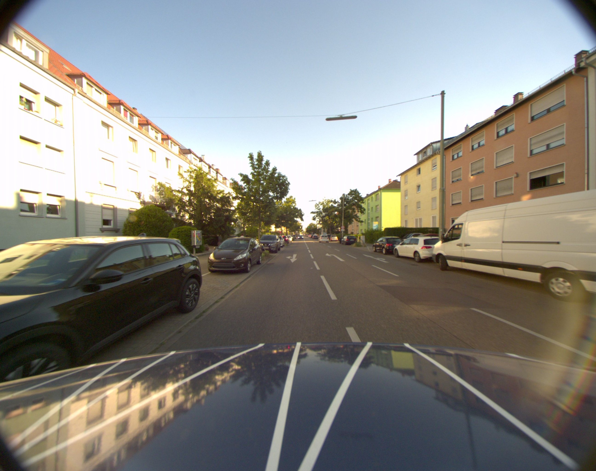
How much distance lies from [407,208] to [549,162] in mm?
21162

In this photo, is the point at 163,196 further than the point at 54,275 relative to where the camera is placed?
Yes

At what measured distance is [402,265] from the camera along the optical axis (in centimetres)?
1213

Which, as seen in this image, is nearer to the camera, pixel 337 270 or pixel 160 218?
pixel 337 270

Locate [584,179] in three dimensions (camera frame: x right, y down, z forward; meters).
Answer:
(18.55, -3.78, 13.62)

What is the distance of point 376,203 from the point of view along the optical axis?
51.8m

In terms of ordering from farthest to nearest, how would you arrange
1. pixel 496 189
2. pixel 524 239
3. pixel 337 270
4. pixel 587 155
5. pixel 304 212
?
pixel 304 212 > pixel 496 189 > pixel 587 155 > pixel 337 270 > pixel 524 239

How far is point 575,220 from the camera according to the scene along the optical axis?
4822 mm

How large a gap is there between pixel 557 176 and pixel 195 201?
106ft

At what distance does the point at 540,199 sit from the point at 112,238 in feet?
109

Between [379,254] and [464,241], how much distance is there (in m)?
10.2

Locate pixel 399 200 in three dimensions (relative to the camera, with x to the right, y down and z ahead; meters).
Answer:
(22.66, -8.42, 47.42)

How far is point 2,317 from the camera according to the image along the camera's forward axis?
1863 mm

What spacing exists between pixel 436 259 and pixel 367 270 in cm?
322

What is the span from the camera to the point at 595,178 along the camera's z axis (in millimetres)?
13052

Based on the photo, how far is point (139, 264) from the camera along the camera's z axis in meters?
3.21

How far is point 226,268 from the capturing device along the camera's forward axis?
26.3ft

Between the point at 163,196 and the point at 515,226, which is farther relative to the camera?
the point at 163,196

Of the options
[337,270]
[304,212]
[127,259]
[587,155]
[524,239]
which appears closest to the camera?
[127,259]

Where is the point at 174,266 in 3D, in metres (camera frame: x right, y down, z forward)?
(-2.35, 0.53, 3.95)

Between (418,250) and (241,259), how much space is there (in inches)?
386

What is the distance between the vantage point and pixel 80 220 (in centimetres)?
1367

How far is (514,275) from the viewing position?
6.10 m
